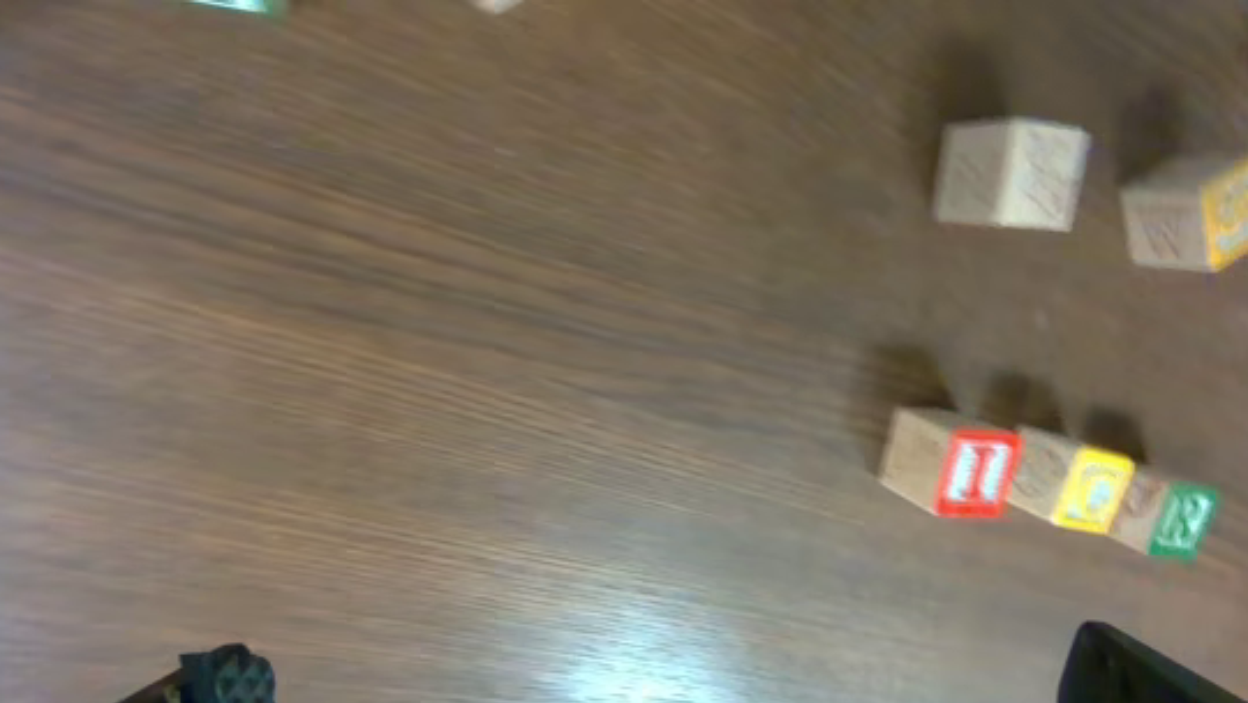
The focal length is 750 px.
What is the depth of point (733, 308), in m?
0.24
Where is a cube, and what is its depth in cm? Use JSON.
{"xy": [1008, 176], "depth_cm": 22.5}
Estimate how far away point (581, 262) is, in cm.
22.0
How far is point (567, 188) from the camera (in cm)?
21.3
